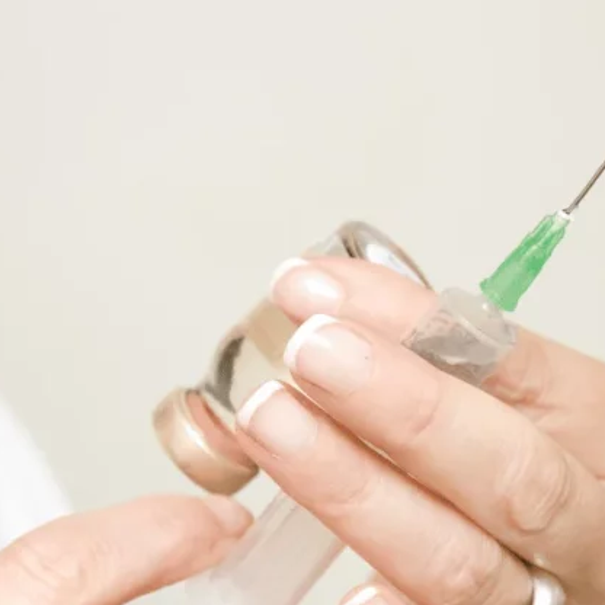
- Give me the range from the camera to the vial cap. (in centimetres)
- The camera's distance to the vial cap comes out to 24.3 cm.
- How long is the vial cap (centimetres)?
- Judging from the image, the vial cap is about 1.9 cm long.
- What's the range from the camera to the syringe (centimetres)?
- The image puts the syringe at a depth of 23.2 cm.
